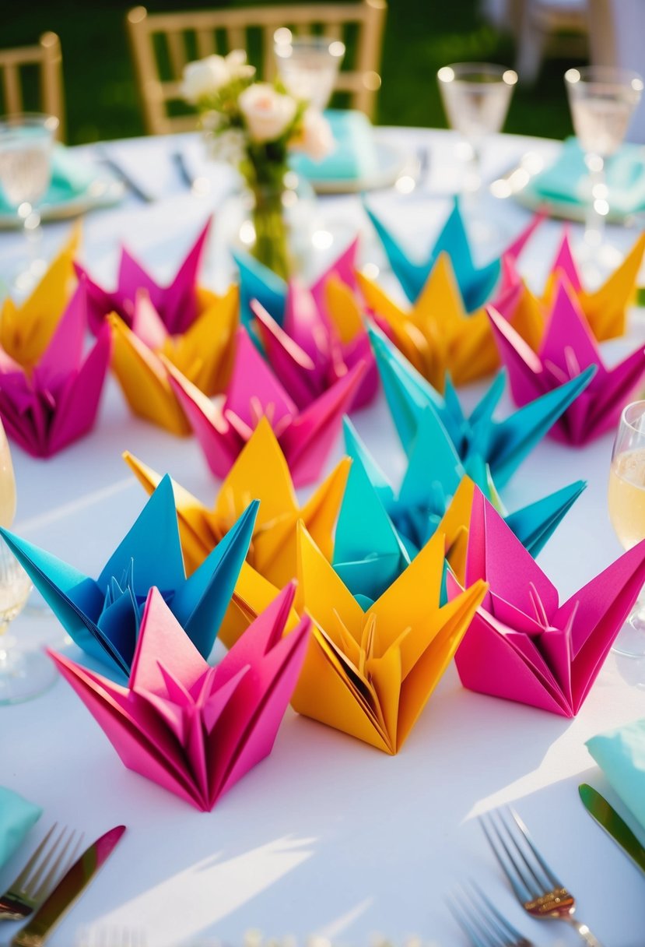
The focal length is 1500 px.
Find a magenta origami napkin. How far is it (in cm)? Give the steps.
Location: (197, 700)
Edge pixels: (106, 734), (303, 660)
Size in the image = √((303 - 106)² + (734 - 660)²) = 210 px
Actual size ≈ 11.6 cm
Distance = focal length · actual size / size in the image = 1500 · 11.6 / 210 = 82.9 cm
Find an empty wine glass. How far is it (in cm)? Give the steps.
Location: (601, 140)
Edge pixels: (593, 275), (602, 66)
Size in the image = √((602 - 593)² + (275 - 66)²) = 209 px
Actual size ≈ 19.4 cm
Distance = focal length · actual size / size in the image = 1500 · 19.4 / 209 = 139.2 cm
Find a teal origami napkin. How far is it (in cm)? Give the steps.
Location: (479, 421)
Edge pixels: (383, 387), (545, 431)
Size in the image = √((545 - 383)² + (431 - 387)²) = 168 px
Actual size ≈ 12.0 cm
Distance = focal length · actual size / size in the image = 1500 · 12.0 / 168 = 107.1 cm
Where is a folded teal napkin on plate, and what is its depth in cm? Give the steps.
Location: (345, 150)
Edge pixels: (310, 179), (371, 125)
Size in the image = √((371 - 310)² + (179 - 125)²) = 81 px
Actual size ≈ 8.8 cm
Distance = focal length · actual size / size in the image = 1500 · 8.8 / 81 = 163.0 cm
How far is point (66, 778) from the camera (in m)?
0.85
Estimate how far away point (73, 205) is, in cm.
154.0
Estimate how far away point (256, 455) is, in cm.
100.0
